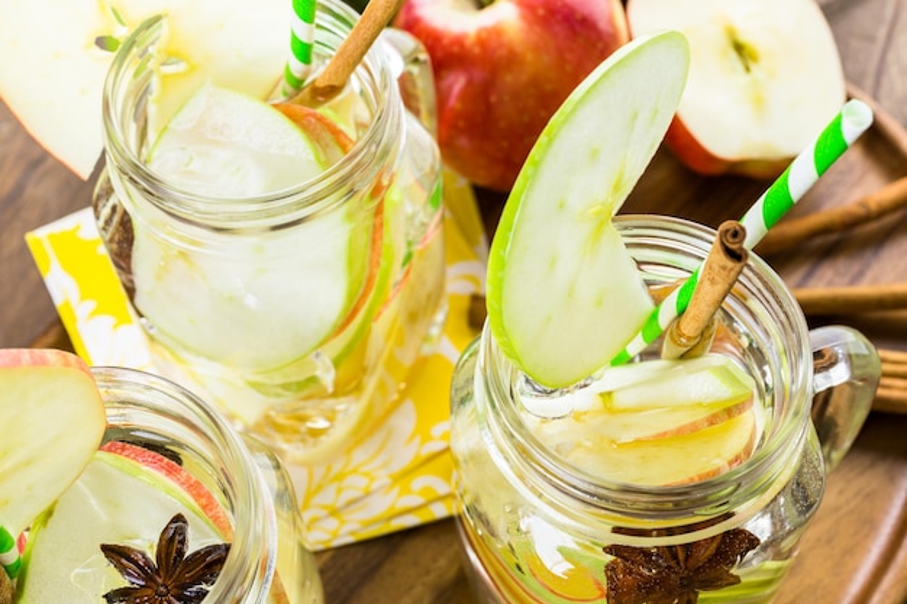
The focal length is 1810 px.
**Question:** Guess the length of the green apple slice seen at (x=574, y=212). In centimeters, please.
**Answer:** 7.2

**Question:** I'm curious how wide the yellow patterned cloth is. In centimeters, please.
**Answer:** 12.6

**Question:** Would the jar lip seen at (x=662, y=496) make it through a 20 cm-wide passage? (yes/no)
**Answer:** Yes.

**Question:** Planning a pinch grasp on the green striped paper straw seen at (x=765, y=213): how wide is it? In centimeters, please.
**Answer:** 0.6

